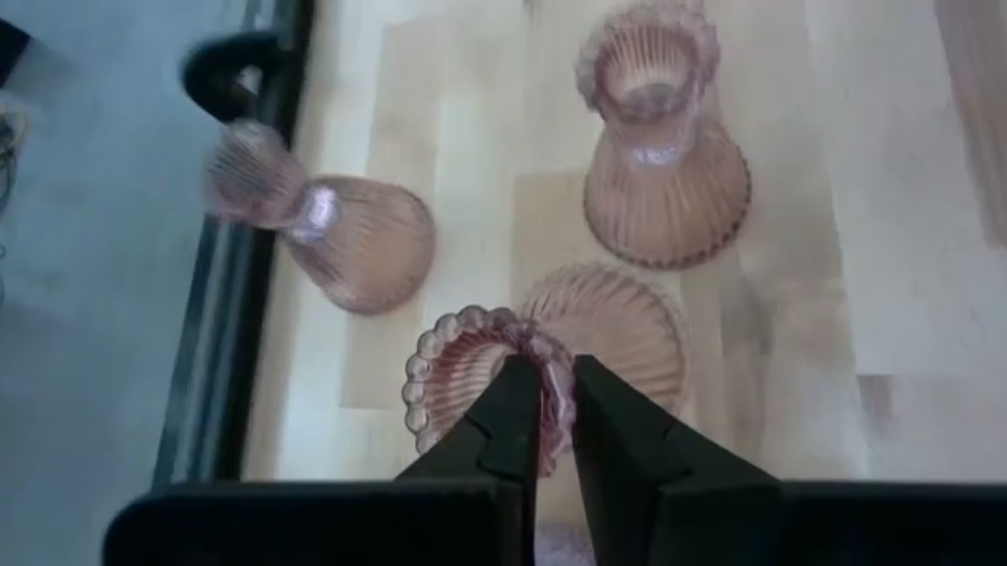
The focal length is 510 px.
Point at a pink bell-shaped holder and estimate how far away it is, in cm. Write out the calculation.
Position in the image: (354, 222)
Endpoints: (208, 165), (425, 274)
Size in pixels = √((425 − 208)² + (274 − 165)²) = 243 px
True size ≈ 10.3 cm
Distance = focal length × true size / size in pixels = 510 × 10.3 / 243 = 21.6 cm
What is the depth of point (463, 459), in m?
0.063
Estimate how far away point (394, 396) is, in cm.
23.9
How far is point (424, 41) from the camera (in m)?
0.298
